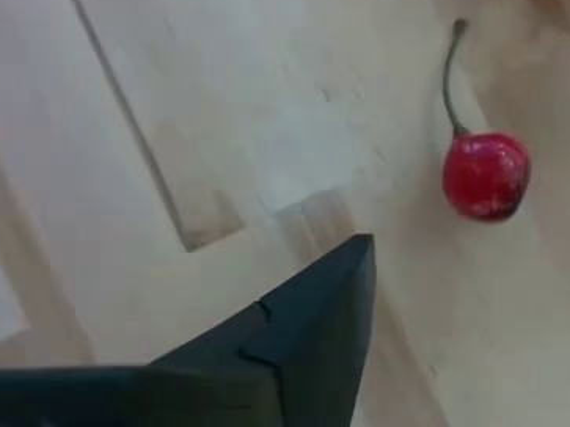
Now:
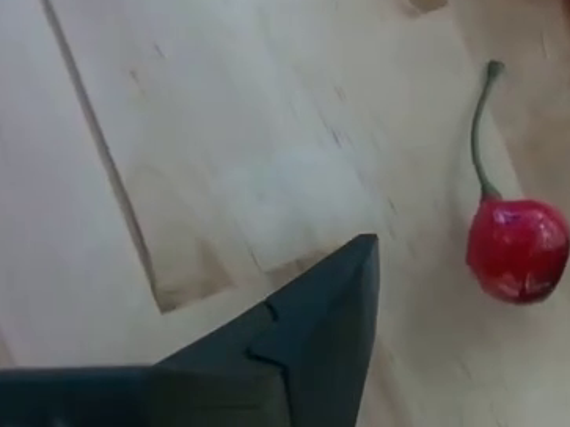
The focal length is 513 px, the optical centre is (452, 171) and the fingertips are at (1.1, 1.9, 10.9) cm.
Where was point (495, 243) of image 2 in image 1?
[465, 171]
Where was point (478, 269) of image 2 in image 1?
[452, 195]
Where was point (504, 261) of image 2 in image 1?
[474, 186]
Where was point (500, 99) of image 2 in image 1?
[466, 53]
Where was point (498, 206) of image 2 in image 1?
[466, 140]
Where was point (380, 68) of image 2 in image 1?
[361, 32]
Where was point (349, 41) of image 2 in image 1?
[332, 11]
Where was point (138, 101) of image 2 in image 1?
[157, 73]
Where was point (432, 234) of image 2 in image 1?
[413, 171]
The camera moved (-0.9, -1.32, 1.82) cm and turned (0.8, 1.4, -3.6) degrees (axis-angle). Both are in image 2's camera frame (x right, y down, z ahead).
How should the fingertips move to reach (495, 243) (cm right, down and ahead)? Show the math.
Same point in image 1: (465, 171)
Lens distortion: small
With the camera's turn undone = (465, 171) rotated by (-0.8, -1.4, 3.6) degrees = (452, 179)
Shift in y = 179 - 243 = -64 px
Pixels from centre = 179 - 171 = 8 px
Depth = (focal length * move down - pixels from centre * move ahead) / shift = (513 * (-1.32) - 8 * 1.82) / (-64) = (-677.16 - 14.56) / (-64) = -691.72 / (-64) = 10.8 cm
Right of the camera = (x - centre x) * depth / focal length = (495 - 452) * 10.8 / 513 = 0.9 cm
Down from the camera = (y - centre y) * depth / focal length = (243 - 171) * 10.8 / 513 = 1.5 cm
Offset = (right, down, depth) - fingertips = (0.9, 1.5, 10.8) - (1.1, 1.9, 10.9) = (-0.2, -0.4, -0.1) cm
Would closing now pinch that exact spot? yes
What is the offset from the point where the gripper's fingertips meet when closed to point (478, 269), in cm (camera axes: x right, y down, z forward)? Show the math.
Same point in image 1: (452, 195)
Lens distortion: small
With the camera's turn undone = (452, 195) rotated by (-0.8, -1.4, 3.6) degrees = (438, 202)
Shift in y = 202 - 269 = -67 px
Pixels from centre = 202 - 171 = 31 px
Depth = (focal length * move down - pixels from centre * move ahead) / shift = (513 * (-1.32) - 31 * 1.82) / (-67) = (-677.16 - 56.42) / (-67) = -733.58 / (-67) = 10.9 cm
Right of the camera = (x - centre x) * depth / focal length = (478 - 452) * 10.9 / 513 = 0.6 cm
Down from the camera = (y - centre y) * depth / focal length = (269 - 171) * 10.9 / 513 = 2.1 cm
Offset = (right, down, depth) - fingertips = (0.6, 2.1, 10.9) - (1.1, 1.9, 10.9) = (-0.5, 0.2, 0.0) cm
Would closing now pinch that exact spot? yes
